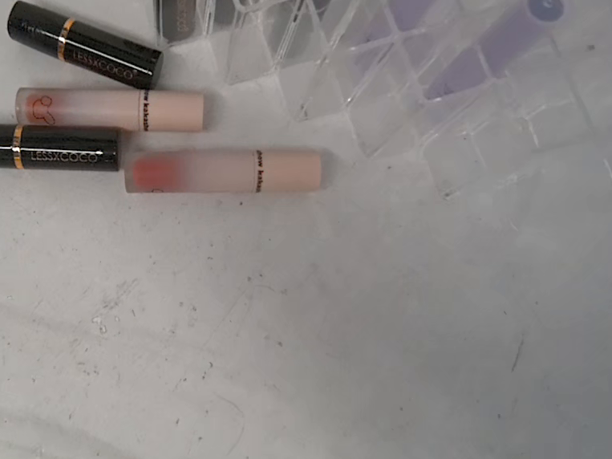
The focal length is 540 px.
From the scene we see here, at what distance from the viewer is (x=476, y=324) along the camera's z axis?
0.285 m

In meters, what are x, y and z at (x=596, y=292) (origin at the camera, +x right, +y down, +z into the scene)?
(0.129, 0.028, 0.302)

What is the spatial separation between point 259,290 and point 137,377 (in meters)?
0.070

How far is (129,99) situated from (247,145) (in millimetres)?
63

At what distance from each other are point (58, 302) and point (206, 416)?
0.086 m

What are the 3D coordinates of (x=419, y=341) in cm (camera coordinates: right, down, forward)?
(4.8, 4.9, 27.6)

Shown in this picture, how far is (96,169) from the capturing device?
0.245 meters

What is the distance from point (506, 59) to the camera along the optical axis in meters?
0.252

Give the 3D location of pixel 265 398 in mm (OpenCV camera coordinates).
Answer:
(-20, 73, 253)

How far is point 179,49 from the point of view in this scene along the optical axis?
0.914 feet

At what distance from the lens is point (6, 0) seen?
261mm

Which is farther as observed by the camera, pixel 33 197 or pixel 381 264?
pixel 381 264

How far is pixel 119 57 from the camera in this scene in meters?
0.251

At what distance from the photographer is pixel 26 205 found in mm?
243

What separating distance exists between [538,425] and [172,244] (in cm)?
18.2

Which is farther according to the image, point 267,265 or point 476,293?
point 476,293

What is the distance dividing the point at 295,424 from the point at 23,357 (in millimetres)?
130

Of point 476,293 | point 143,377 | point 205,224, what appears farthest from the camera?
point 476,293

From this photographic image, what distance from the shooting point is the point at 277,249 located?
269mm

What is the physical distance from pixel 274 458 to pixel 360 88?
0.175 meters

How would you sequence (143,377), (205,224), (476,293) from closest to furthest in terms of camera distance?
(143,377) < (205,224) < (476,293)

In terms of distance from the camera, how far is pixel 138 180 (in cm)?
24.5
